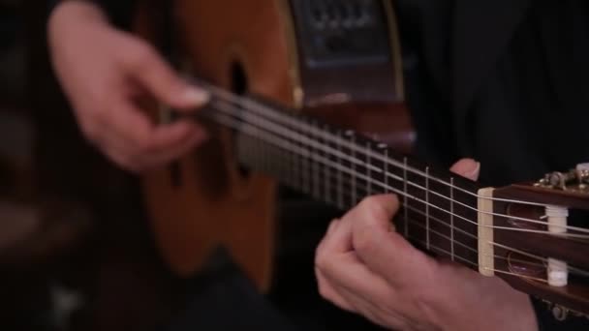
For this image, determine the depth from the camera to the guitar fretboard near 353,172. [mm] 892
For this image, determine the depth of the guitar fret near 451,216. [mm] 786
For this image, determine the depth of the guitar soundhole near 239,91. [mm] 1107
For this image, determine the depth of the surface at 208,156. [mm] 1162
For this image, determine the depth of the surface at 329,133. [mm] 910
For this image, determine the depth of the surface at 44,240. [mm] 1437
